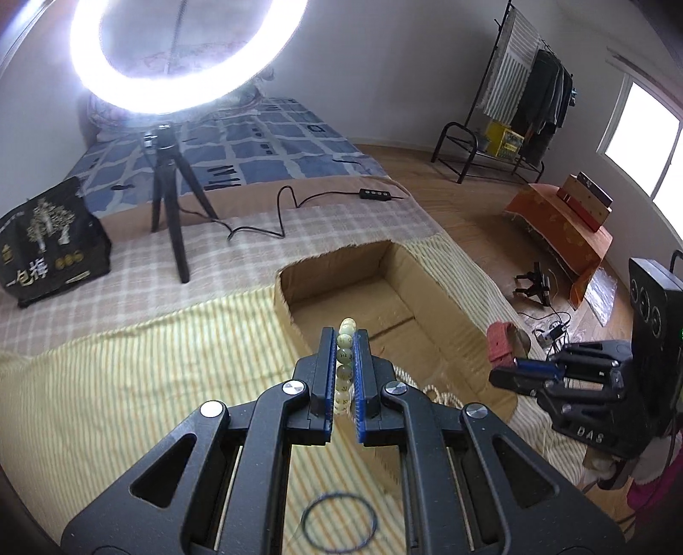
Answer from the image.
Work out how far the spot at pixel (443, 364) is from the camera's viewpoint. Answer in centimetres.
29.1 centimetres
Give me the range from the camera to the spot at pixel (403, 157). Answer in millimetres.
1723 millimetres
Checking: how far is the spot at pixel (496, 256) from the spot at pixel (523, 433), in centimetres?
105.4 centimetres
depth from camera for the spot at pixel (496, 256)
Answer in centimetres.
111.5 centimetres
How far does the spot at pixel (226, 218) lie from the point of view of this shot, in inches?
15.7 inches
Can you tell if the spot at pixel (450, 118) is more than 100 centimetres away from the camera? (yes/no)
Yes
